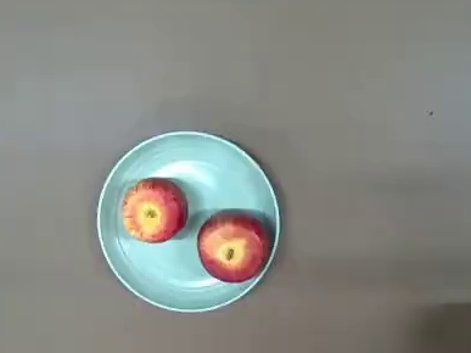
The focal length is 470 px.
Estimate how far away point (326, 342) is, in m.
0.562
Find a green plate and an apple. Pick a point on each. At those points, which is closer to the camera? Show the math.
Green plate: at (218, 177), depth ≈ 52.3 cm
Apple: at (155, 201), depth ≈ 47.2 cm
Compare the depths: 47.2 < 52.3
Answer: apple
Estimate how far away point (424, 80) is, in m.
0.503
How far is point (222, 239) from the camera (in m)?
0.472
